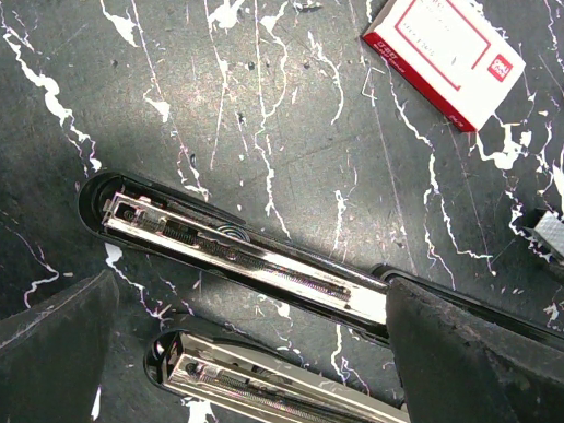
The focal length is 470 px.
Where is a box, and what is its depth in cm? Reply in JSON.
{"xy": [429, 34], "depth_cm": 20.3}
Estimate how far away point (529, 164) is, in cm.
23.8
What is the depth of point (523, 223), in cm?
24.3
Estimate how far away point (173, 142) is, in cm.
19.8
